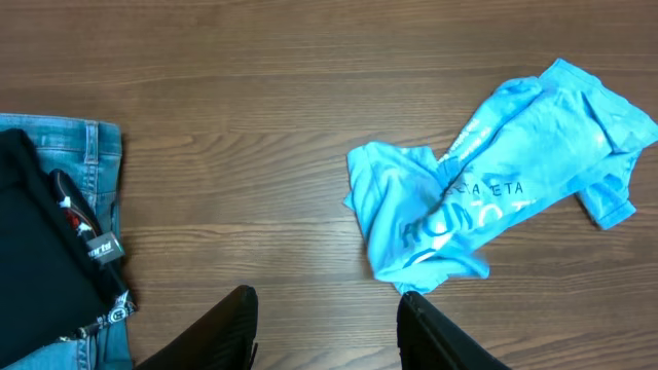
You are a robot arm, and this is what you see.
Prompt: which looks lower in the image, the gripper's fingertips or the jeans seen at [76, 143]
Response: the gripper's fingertips

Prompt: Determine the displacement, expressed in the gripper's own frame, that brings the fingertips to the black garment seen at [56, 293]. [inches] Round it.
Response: left: 10 / down: 6 / forward: 6

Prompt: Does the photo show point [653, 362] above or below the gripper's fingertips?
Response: below

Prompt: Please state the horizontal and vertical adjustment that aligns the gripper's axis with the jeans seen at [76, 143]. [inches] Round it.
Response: left: 11 / down: 2

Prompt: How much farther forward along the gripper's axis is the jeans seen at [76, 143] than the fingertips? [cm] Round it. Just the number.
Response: 29

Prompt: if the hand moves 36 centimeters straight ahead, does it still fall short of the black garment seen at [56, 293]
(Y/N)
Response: N

